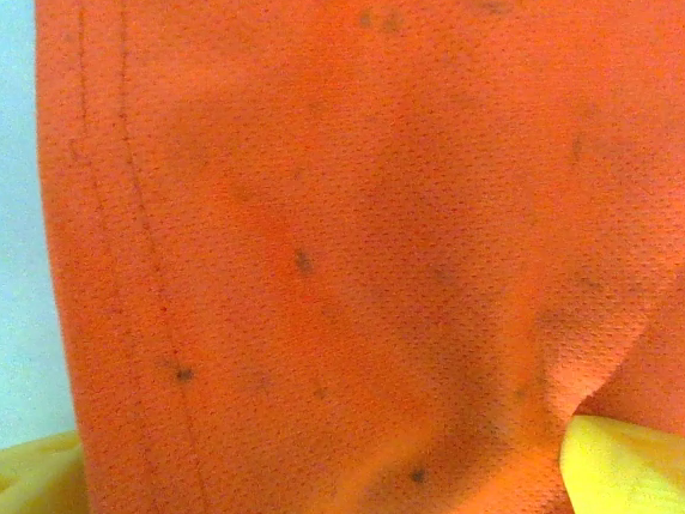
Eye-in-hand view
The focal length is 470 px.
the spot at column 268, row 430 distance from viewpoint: 0.080 m
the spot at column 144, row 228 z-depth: 0.076 m
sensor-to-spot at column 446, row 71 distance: 0.081 m
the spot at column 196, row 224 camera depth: 0.078 m
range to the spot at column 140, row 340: 0.076 m
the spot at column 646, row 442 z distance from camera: 0.076 m
